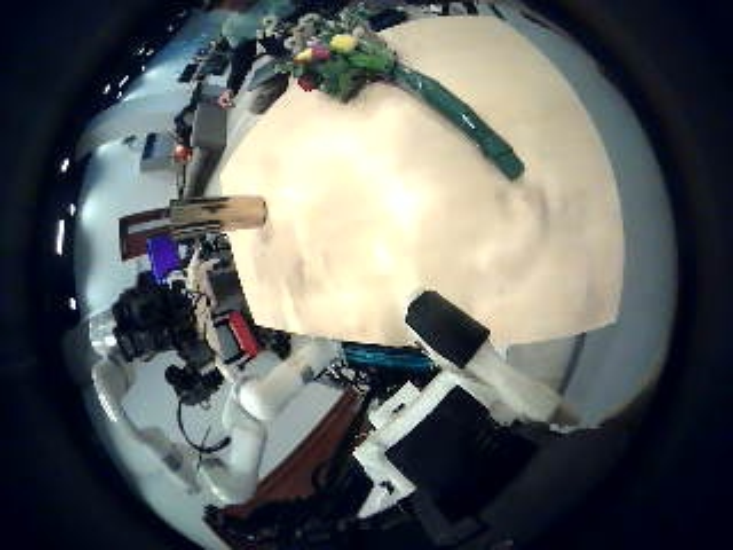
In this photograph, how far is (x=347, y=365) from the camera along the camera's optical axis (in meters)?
0.552

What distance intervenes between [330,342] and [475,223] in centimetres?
50.9

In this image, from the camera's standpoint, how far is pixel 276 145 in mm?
407

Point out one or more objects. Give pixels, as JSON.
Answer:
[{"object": "bouquet", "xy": [344, 58]}, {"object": "vase", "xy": [195, 216]}]

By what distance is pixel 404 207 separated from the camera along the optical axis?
0.298 metres

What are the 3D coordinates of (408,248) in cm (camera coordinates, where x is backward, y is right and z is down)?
(-31.3, 8.6, -4.2)

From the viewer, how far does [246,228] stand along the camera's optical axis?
461mm

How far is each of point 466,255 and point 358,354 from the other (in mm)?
429

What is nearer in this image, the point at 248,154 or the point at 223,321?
the point at 248,154

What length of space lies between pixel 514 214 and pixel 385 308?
30.0cm

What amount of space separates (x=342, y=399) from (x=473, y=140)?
2.069 m

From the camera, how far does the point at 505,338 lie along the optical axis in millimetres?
257

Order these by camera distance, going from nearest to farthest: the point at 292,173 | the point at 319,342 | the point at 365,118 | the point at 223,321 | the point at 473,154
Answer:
the point at 473,154 → the point at 365,118 → the point at 292,173 → the point at 319,342 → the point at 223,321

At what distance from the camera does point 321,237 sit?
1.329 ft

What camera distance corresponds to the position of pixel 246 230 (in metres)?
0.576

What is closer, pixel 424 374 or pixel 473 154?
pixel 473 154

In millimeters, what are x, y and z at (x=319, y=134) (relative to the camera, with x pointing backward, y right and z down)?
(-335, -101, -323)

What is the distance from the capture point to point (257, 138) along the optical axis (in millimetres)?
440
